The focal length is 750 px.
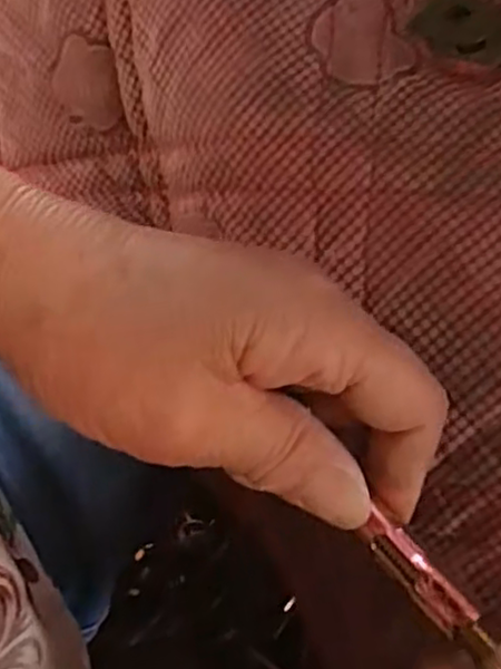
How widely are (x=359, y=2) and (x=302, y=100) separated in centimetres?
4.5

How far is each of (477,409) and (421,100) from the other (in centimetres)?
9.9

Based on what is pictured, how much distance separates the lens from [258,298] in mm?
171

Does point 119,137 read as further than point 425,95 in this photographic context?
Yes

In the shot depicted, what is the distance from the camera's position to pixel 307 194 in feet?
0.788

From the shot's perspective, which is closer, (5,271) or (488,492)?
(5,271)

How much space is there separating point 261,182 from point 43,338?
10.4 centimetres

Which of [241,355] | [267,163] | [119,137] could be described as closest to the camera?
[241,355]

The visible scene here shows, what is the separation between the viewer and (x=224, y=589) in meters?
0.551

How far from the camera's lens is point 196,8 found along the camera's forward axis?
0.841 ft

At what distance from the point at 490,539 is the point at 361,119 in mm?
134

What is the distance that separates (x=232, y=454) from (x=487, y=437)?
0.277 ft

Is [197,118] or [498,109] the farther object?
[197,118]

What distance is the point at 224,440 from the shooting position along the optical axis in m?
0.175

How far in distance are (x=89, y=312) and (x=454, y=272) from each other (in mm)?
114

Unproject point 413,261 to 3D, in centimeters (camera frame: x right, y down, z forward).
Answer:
(5.0, -2.3, 22.9)

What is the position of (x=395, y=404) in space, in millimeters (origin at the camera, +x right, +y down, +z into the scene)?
(35, 17, 180)

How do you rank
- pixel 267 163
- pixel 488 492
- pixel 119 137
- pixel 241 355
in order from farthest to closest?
pixel 119 137 > pixel 267 163 > pixel 488 492 > pixel 241 355

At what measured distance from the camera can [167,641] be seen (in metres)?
0.527

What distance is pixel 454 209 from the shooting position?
0.745 feet

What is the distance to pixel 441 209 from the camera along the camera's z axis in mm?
228

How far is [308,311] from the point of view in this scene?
6.81 inches

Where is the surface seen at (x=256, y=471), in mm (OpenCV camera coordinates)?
(2, 33, 183)
